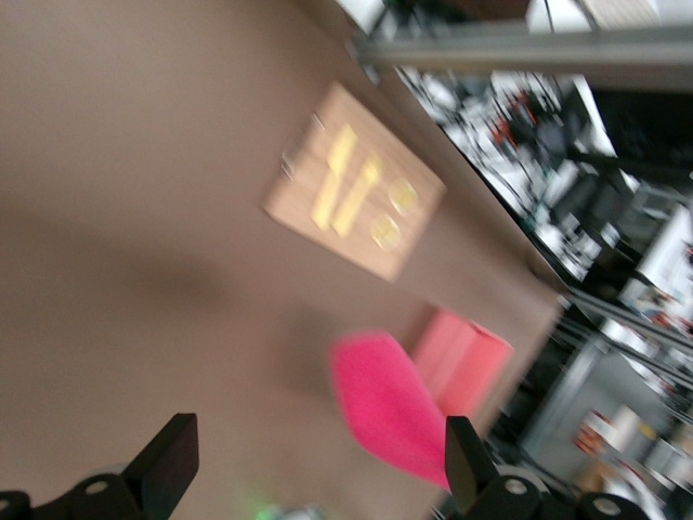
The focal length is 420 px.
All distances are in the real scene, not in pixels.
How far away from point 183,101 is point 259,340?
16.88 inches

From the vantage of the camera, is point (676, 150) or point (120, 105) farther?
point (676, 150)

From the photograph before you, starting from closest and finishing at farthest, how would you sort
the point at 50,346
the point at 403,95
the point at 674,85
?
the point at 674,85
the point at 50,346
the point at 403,95

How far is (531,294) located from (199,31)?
3.864 feet

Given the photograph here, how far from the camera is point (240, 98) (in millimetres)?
605

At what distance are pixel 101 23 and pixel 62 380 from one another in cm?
48.5

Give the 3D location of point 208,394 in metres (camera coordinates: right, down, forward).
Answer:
(-0.259, 0.239, 0.764)

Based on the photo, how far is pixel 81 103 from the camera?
0.501 metres

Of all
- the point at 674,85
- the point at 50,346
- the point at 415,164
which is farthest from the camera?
the point at 415,164

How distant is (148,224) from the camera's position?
0.598m

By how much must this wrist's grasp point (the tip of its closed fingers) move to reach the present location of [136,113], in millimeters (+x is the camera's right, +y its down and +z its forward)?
(-265, -258, 374)

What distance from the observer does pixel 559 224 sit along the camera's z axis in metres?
1.251

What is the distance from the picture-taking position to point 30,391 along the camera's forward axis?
0.588 meters

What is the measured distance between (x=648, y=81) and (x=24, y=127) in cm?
65.1

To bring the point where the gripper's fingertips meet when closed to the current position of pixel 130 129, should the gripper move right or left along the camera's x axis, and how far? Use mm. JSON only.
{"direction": "left", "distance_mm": 275}

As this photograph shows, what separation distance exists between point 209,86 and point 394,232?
0.452 m

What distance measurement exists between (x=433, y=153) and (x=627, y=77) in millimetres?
488

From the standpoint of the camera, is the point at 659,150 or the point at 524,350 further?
the point at 524,350

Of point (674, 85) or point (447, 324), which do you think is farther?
point (447, 324)

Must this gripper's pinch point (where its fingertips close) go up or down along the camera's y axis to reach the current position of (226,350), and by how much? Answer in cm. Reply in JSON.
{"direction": "down", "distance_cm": 9.2}

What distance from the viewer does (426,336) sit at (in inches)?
42.43

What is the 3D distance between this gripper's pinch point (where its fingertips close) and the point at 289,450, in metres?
0.873

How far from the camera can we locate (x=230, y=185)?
645mm

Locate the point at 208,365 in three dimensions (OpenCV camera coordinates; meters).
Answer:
(-0.251, 0.180, 0.742)

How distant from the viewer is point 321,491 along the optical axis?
3.541 ft

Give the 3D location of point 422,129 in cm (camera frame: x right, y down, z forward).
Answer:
(14.2, -26.4, 82.1)

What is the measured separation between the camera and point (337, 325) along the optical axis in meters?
0.888
